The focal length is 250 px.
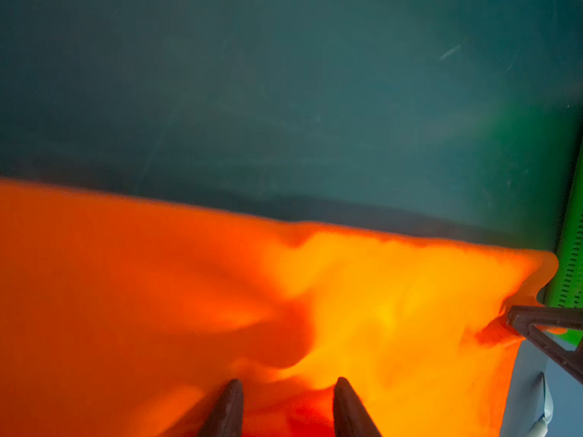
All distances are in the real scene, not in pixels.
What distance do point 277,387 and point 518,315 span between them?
10.72 inches

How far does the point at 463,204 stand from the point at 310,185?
0.449 feet

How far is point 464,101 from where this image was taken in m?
0.166

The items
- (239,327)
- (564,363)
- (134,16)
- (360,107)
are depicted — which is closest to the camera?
(134,16)

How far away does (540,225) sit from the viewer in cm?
31.5

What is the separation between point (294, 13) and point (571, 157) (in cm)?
45.7

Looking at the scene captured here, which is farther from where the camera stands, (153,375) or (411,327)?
(411,327)

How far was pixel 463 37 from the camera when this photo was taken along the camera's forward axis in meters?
0.156

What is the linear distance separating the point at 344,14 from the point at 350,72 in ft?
0.062

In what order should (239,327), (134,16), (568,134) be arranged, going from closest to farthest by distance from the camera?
1. (134,16)
2. (239,327)
3. (568,134)

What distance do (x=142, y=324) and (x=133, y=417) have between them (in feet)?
0.086

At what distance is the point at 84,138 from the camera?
63mm

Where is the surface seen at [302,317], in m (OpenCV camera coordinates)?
(0.004, 0.038, 0.100)

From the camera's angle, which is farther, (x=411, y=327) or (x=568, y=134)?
(x=568, y=134)

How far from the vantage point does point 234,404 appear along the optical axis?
0.075m

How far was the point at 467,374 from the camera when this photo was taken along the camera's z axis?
0.222m

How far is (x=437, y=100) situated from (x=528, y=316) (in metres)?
0.233

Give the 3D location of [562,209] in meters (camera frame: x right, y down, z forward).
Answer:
(0.389, -0.011, 0.372)

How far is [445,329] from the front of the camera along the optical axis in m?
0.173

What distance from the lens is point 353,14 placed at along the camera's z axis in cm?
10.7

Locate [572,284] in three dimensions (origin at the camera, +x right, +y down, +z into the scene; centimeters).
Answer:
(39.8, 8.8, 35.9)

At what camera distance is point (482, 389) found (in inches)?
10.07

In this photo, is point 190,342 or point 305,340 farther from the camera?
point 305,340
